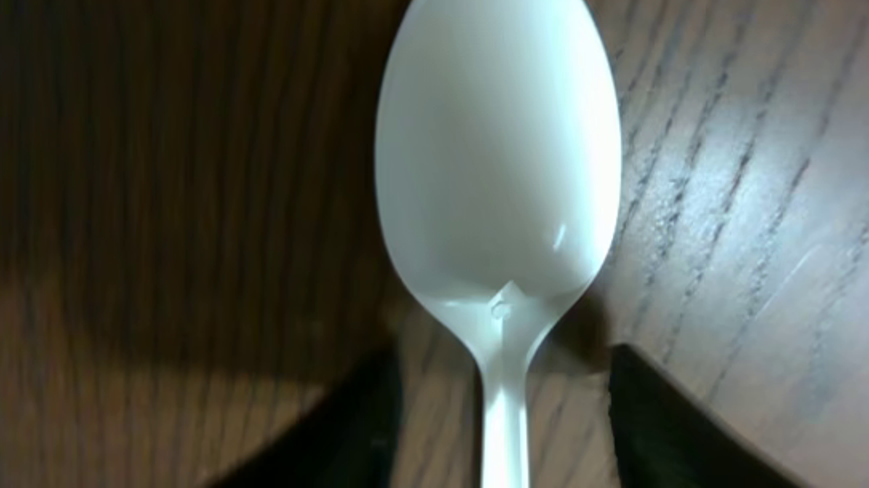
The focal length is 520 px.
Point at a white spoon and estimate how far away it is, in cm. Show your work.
Pixel: (498, 136)
Endpoints: (380, 209), (616, 209)
Apparent span = 616 - 380 = 236 px
True span ≈ 3.6 cm
Depth = focal length * true span / apparent span = 520 * 3.6 / 236 = 7.9 cm
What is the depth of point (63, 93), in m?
0.070
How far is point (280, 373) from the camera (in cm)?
9.3
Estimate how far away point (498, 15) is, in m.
0.068
